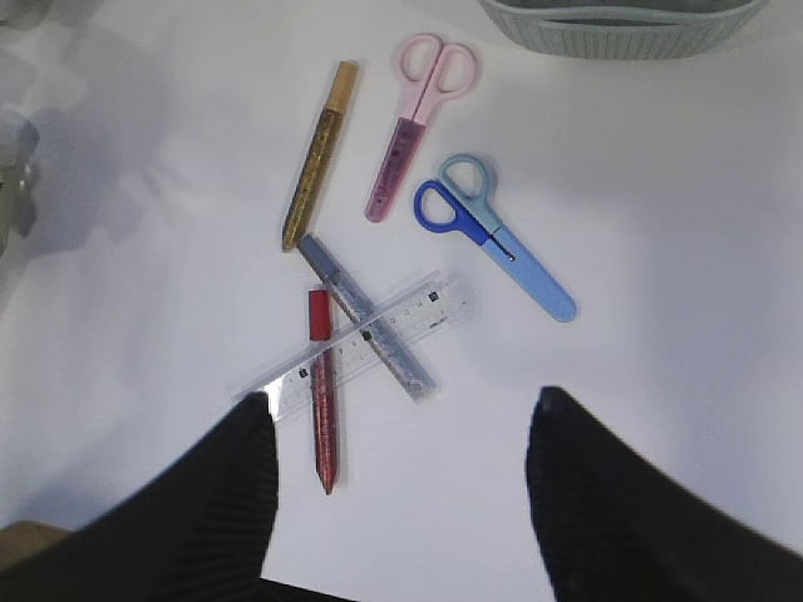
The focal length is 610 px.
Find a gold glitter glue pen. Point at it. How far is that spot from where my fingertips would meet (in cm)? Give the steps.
Where the fingertips would meet: pixel (398, 406), depth ~ 12.1 cm
Gold glitter glue pen: pixel (316, 156), depth ~ 40.4 cm
Ahead = object depth - fingertip depth = 40.4 - 12.1 = 28.3 cm
Right of the fingertips ~ -5.6 cm
Down from the fingertips ~ -10.5 cm
Straight-line distance = sqrt(ahead**2 + right**2 + down**2) = sqrt(28.3**2 + (-5.6)**2 + (-10.5)**2) = 30.7 cm
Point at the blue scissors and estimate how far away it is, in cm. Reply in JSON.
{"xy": [496, 240], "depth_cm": 37.6}
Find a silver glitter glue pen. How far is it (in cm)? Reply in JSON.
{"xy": [365, 315], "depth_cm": 39.5}
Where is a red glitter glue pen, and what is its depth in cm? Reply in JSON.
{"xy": [324, 401], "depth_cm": 39.9}
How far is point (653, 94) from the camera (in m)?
0.36
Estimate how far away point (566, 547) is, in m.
0.10
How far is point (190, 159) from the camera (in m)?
0.45
